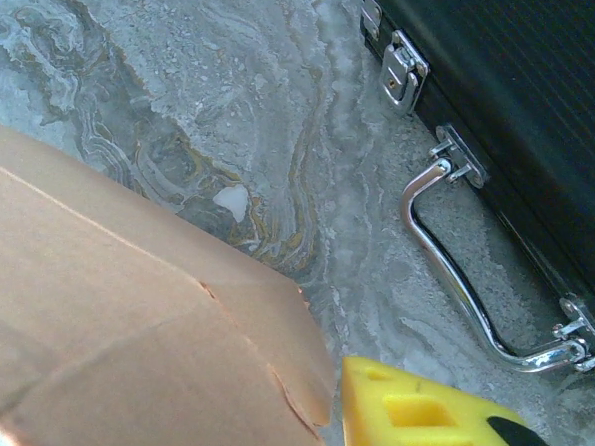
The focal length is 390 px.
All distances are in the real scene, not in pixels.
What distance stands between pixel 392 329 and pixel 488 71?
0.12m

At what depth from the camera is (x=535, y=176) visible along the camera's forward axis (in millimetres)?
149

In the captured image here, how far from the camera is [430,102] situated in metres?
0.18

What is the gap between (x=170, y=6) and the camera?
258 mm

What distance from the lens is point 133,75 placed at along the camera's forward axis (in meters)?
0.25

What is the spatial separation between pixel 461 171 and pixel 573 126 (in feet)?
0.15

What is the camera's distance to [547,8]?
158 mm

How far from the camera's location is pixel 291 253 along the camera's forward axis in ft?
0.69

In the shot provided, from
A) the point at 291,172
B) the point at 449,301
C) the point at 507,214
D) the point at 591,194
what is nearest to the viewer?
the point at 591,194

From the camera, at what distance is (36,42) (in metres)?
0.26

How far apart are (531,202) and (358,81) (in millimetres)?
122

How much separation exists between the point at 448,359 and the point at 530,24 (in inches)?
6.00

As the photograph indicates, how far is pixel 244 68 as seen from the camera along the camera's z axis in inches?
9.47

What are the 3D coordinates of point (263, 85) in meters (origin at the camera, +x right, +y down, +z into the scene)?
(-0.020, -0.083, 0.236)

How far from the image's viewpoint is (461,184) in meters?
0.21

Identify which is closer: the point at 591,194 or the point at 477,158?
the point at 591,194

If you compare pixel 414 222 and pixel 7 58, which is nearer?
pixel 414 222

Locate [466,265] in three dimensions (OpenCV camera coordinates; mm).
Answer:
(87, 22, 198)

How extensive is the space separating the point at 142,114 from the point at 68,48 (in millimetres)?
75

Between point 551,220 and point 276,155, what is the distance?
0.14 meters

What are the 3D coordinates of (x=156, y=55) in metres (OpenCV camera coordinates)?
(-0.089, -0.106, 0.249)

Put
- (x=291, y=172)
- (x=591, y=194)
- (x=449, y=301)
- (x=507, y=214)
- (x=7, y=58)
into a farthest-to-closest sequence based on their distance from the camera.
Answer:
(x=7, y=58), (x=291, y=172), (x=449, y=301), (x=507, y=214), (x=591, y=194)

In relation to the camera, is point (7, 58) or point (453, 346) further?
point (7, 58)
